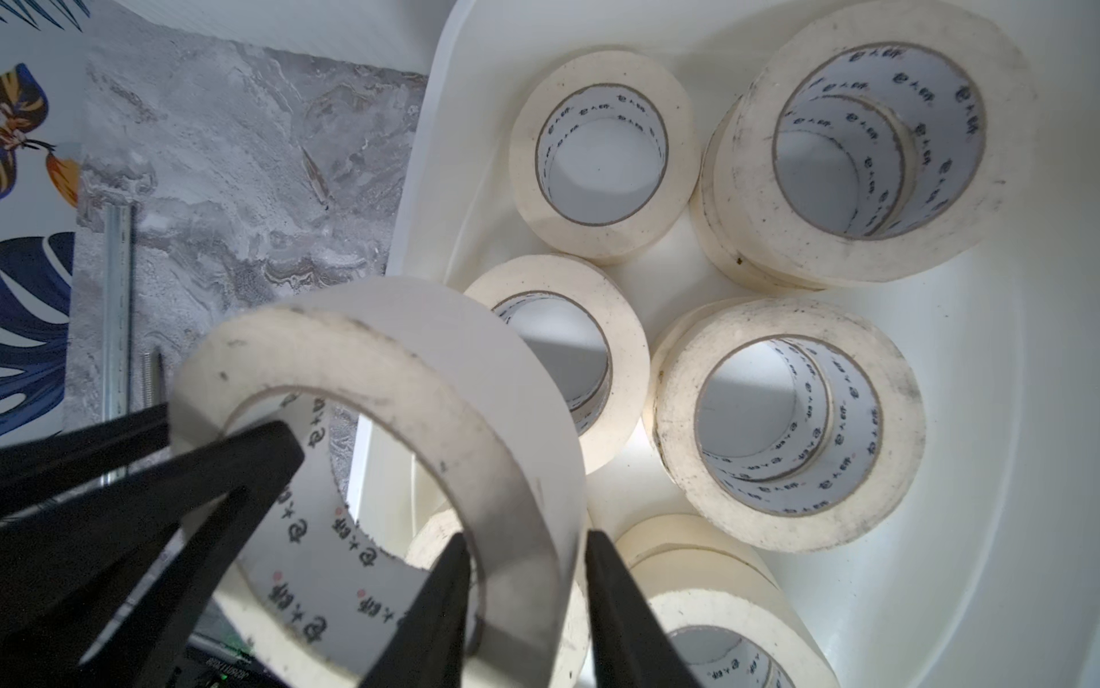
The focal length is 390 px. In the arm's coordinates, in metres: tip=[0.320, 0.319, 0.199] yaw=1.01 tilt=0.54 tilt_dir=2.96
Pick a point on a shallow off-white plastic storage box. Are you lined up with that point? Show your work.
Shallow off-white plastic storage box: pixel (960, 598)
Spot straight below the gripper: (535, 556)
Gap right in the picture ≈ 0.194 m
Gap up in the picture ≈ -0.070 m
Picture right, in the arm's axes = (cos(yaw), sin(yaw)) = (cos(1.01), sin(1.01)) = (0.532, 0.847)
Picture up, in the arm's axes = (-sin(yaw), cos(yaw)) = (-0.847, 0.532)
Move = gap right × picture right + gap up × picture up = 0.194 × (0.532, 0.847) + (-0.070) × (-0.847, 0.532) = (0.162, 0.127) m
Goal = tip + move = (0.320, 0.319) + (0.162, 0.127) = (0.482, 0.446) m
Distance to move = √(0.162² + 0.127²) = 0.206 m
Lined up (within 0.02 m)? 0.206 ≥ 0.02, so no
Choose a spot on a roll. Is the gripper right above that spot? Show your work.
Roll: pixel (609, 98)
Spot straight below the gripper: (535, 556)
Gap right in the picture ≈ 0.013 m
Gap up in the picture ≈ 0.202 m
Picture right, in the arm's axes = (cos(yaw), sin(yaw)) = (cos(1.01), sin(1.01)) = (0.532, 0.847)
Picture up, in the arm's axes = (-sin(yaw), cos(yaw)) = (-0.847, 0.532)
Move = gap right × picture right + gap up × picture up = 0.013 × (0.532, 0.847) + 0.202 × (-0.847, 0.532) = (-0.164, 0.118) m
Goal = tip + move = (0.320, 0.319) + (-0.164, 0.118) = (0.156, 0.437) m
Distance to move = √((-0.164)² + 0.118²) = 0.202 m
Lined up (within 0.02 m)? 0.202 ≥ 0.02, so no
